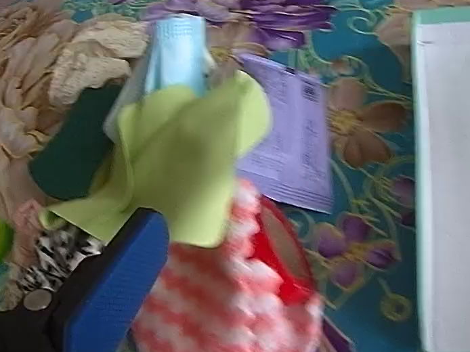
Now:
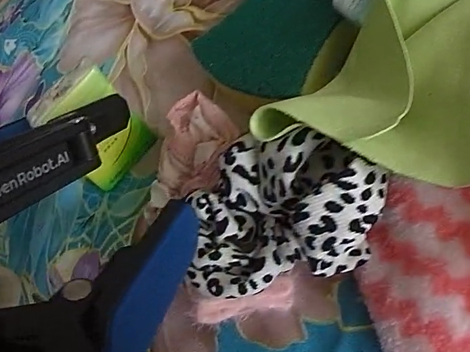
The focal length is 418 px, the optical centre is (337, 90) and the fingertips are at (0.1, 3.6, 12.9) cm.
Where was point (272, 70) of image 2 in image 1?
[71, 181]
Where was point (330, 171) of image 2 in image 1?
[79, 245]
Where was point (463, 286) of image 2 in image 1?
[179, 318]
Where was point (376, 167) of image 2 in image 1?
[105, 241]
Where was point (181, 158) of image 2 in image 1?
[24, 246]
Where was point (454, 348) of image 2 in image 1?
out of view
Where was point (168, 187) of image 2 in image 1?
[19, 266]
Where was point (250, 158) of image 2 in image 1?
[49, 241]
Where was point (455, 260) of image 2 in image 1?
[175, 302]
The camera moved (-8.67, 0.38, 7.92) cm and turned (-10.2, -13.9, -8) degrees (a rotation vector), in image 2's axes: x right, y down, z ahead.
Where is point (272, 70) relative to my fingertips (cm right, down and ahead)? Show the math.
In image 1: (71, 181)
Lens distortion: too large to triangulate
Depth by eye: about 18.8 cm
Right of the camera = (x - centre x) * depth / focal length = (272 - 337) * 18.8 / 418 = -2.9 cm
Down from the camera = (y - centre y) * depth / focal length = (70 - 90) * 18.8 / 418 = -0.9 cm
From the fingertips = (right, down, depth) - fingertips = (-2.9, -0.9, 18.8) - (0.1, 3.6, 12.9) = (-3.0, -4.5, 5.9) cm
Between the fingers? no
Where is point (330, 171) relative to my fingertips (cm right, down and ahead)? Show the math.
In image 1: (79, 245)
Lens distortion: too large to triangulate
Depth by eye: about 12.8 cm
Right of the camera = (x - centre x) * depth / focal length = (330 - 337) * 12.8 / 418 = -0.2 cm
Down from the camera = (y - centre y) * depth / focal length = (171 - 90) * 12.8 / 418 = 2.5 cm
From the fingertips = (right, down, depth) - fingertips = (-0.2, 2.5, 12.8) - (0.1, 3.6, 12.9) = (-0.3, -1.1, -0.1) cm
Between the fingers? maybe
